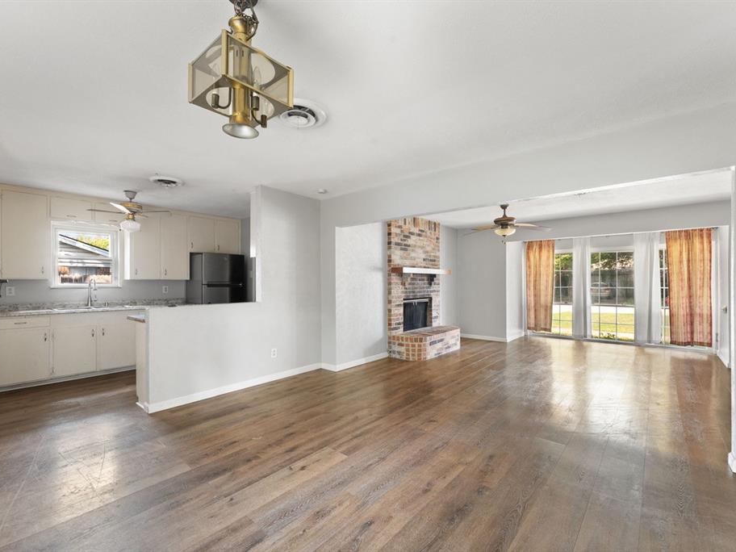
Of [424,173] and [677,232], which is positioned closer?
[424,173]

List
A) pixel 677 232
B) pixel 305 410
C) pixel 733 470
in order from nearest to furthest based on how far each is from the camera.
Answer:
pixel 733 470 < pixel 305 410 < pixel 677 232

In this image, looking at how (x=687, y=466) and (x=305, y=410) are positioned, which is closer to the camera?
(x=687, y=466)

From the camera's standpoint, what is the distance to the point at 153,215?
213 inches

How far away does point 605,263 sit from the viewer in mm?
7189

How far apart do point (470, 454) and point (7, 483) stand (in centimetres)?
304

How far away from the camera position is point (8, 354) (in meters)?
4.04

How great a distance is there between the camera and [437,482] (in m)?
2.23

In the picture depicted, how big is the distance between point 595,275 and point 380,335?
475 centimetres

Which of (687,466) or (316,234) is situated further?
(316,234)

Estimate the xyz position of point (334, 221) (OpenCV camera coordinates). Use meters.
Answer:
(-0.47, -0.77, 4.97)

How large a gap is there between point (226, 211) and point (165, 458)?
4299 millimetres

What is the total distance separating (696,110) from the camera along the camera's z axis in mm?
2458

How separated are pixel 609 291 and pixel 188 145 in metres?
7.69

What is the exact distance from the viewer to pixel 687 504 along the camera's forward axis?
6.60ft

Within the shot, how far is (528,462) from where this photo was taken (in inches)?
97.5

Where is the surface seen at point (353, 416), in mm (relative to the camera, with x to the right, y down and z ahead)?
(-134, 1309, 3297)

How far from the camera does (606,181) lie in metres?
2.79

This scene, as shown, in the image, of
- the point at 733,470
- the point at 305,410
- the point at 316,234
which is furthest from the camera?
the point at 316,234

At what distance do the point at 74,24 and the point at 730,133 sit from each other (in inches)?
150

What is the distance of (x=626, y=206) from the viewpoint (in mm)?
5727

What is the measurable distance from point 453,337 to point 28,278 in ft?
20.9

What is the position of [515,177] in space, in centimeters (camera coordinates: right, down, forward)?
(133, -90, 324)
